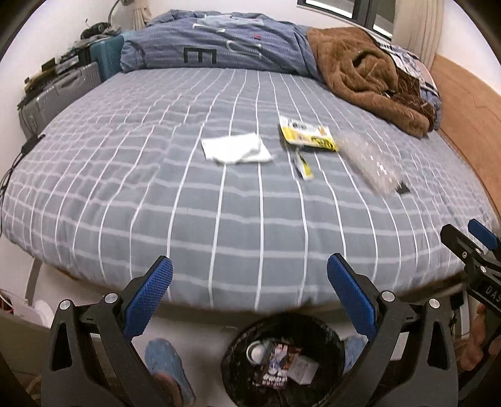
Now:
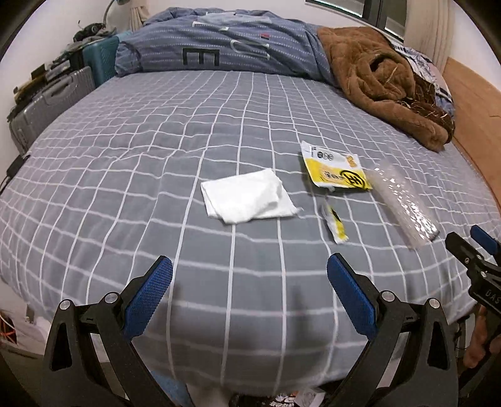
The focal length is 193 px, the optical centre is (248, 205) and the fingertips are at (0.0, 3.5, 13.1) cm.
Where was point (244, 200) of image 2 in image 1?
[233, 149]
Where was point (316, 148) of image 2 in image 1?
[292, 120]
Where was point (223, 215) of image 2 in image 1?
[218, 157]
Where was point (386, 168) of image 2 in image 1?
[355, 139]
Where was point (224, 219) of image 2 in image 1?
[218, 159]
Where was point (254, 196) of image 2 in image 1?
[241, 147]
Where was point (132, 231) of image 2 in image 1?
[147, 171]
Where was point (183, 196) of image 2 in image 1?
[187, 149]
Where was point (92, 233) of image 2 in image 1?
[113, 175]
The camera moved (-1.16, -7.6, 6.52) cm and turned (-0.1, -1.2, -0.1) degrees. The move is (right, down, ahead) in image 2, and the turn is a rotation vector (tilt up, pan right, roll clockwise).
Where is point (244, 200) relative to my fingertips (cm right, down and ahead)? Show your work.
Same point in image 1: (233, 149)
Lens distortion: small
With the camera's turn undone = (233, 149) rotated by (0.1, 1.2, 0.1) degrees = (237, 149)
Shift in y = 149 - 200 = -51 px
Pixels from centre = 149 - 205 = -56 px
Depth = (focal length * move down - pixels from centre * move ahead) / shift = (193 * (-7.6) - (-56) * 6.52) / (-51) = (-1466.8 - (-365.12)) / (-51) = -1101.68 / (-51) = 21.6 cm
Right of the camera = (x - centre x) * depth / focal length = (244 - 248) * 21.6 / 193 = -0.4 cm
Down from the camera = (y - centre y) * depth / focal length = (200 - 205) * 21.6 / 193 = -0.6 cm
Offset = (right, down, depth) - fingertips = (-0.4, -0.6, 21.6) - (0.0, 3.5, 13.1) = (-0.4, -4.1, 8.5) cm
Between the fingers? no
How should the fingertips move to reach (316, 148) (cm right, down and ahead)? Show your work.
Same point in image 1: (292, 120)
Lens distortion: too large to triangulate
Depth by eye: about 26.9 cm
Right of the camera: about 10.2 cm
Down from the camera: about -8.7 cm
Offset = (right, down, depth) - fingertips = (10.2, -8.7, 26.9) - (0.0, 3.5, 13.1) = (10.2, -12.2, 13.8) cm
Between the fingers? no
